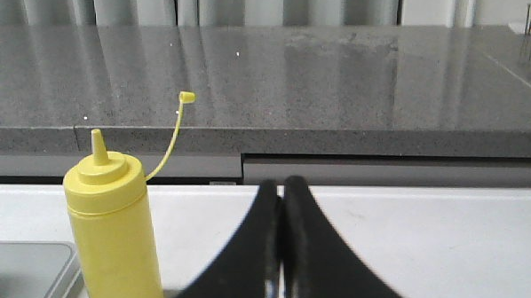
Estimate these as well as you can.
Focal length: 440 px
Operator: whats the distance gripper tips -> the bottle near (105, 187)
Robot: Looks like 265 mm.
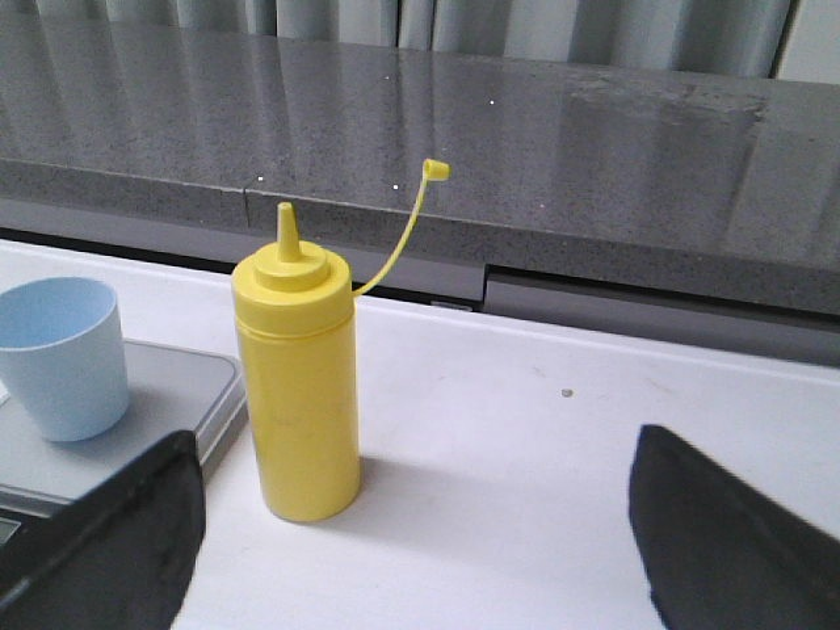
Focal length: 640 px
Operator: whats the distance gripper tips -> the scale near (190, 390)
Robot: Looks like 362 mm.
